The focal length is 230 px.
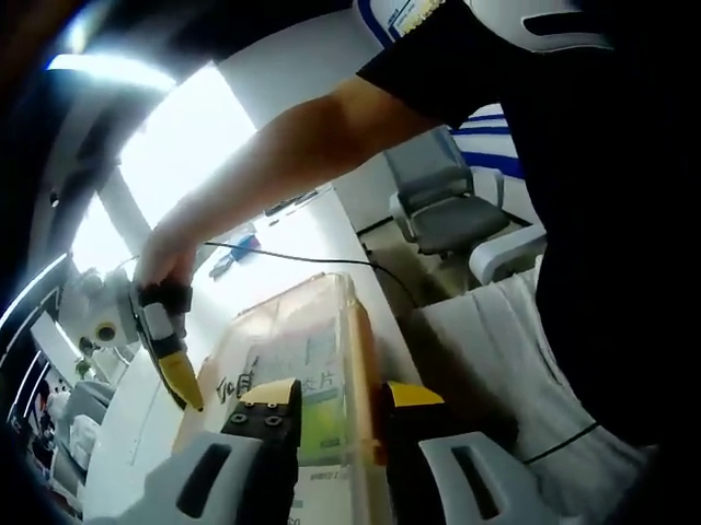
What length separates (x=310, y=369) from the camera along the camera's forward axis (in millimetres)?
139

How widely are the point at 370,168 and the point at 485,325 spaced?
2.175 metres

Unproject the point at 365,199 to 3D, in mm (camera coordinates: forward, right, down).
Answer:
(2290, 188, -802)

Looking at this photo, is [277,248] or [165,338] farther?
[277,248]

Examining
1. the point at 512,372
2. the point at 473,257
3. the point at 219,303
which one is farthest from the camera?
the point at 219,303

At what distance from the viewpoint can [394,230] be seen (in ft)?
7.227

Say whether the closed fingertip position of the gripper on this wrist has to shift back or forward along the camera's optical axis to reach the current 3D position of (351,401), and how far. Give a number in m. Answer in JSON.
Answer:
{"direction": "back", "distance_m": 0.021}

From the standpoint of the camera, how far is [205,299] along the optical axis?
729 millimetres

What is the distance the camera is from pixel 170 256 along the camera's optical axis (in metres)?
0.173

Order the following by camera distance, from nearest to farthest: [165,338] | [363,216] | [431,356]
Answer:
[165,338] → [431,356] → [363,216]

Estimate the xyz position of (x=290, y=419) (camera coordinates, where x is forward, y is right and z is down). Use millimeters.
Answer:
(73, -21, 53)

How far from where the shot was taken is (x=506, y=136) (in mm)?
1004

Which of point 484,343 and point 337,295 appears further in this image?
point 484,343

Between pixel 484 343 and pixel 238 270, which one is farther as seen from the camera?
pixel 238 270

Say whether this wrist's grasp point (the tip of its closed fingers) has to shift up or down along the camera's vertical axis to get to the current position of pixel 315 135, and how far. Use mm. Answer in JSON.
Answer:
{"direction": "up", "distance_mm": 174}

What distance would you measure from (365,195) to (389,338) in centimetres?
222.9

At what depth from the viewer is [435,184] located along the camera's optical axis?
1159 mm

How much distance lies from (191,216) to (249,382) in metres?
0.157

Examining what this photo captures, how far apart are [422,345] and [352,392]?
262mm

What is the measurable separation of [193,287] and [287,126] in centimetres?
120.7

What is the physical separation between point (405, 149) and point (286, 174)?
1147 mm

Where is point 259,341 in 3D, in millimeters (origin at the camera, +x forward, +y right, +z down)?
(195, -80, 59)

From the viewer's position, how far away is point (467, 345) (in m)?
0.289

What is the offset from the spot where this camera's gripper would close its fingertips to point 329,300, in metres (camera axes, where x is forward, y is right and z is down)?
(0.068, -0.012, -0.031)

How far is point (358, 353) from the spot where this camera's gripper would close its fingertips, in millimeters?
12

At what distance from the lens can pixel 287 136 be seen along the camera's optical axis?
0.168 m

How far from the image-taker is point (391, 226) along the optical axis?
7.504ft
